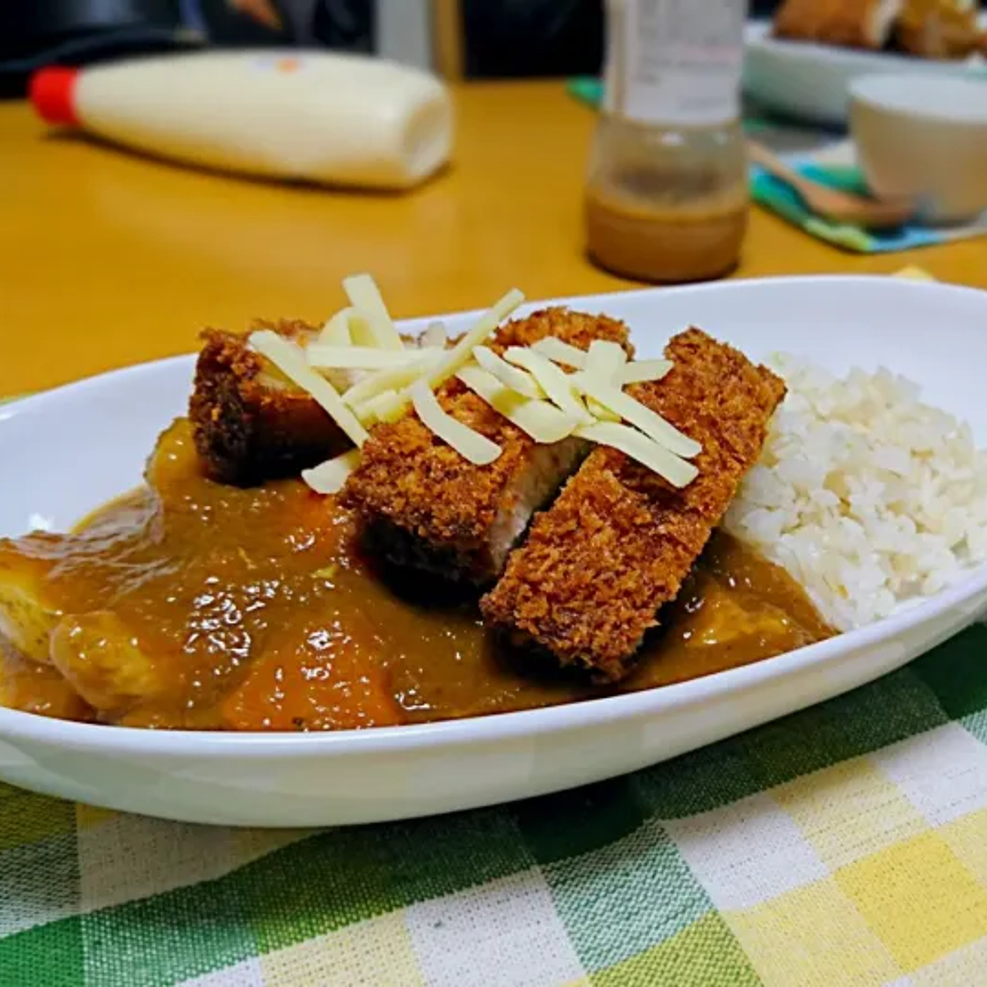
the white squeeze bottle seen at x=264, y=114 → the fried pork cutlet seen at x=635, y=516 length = 14.0in
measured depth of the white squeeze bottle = 21.5in
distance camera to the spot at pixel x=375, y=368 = 11.1in
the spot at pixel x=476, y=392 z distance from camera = 10.6in
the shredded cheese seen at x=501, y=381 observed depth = 10.5in
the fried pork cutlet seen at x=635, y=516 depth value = 10.3in
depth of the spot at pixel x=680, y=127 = 18.1in
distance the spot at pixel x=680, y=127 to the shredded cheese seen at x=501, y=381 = 8.6in
